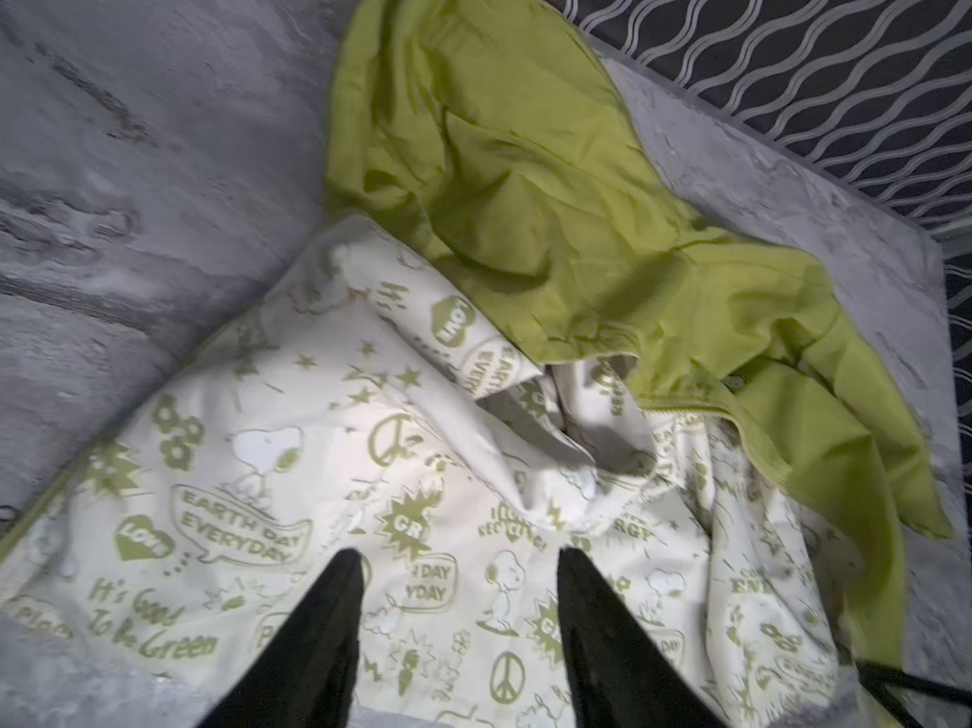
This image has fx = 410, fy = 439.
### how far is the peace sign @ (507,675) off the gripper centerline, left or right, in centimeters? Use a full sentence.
The left/right displacement of the peace sign @ (507,675) relative to the tool tip is 3.5 centimeters to the right.

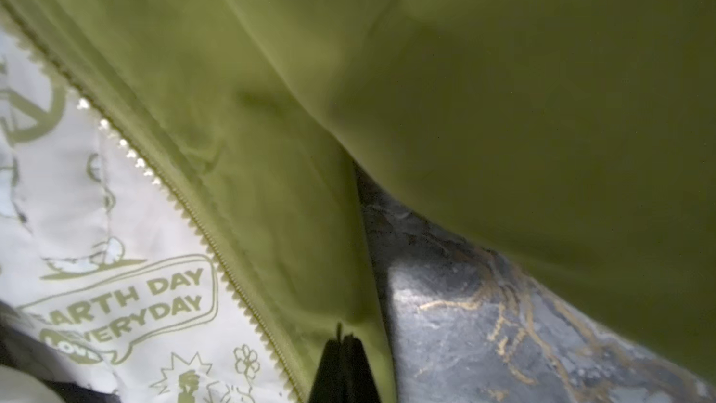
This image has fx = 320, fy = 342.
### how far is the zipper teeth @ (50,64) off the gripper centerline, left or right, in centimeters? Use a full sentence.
The left/right displacement of the zipper teeth @ (50,64) relative to the tool tip is 7.0 centimeters to the left.

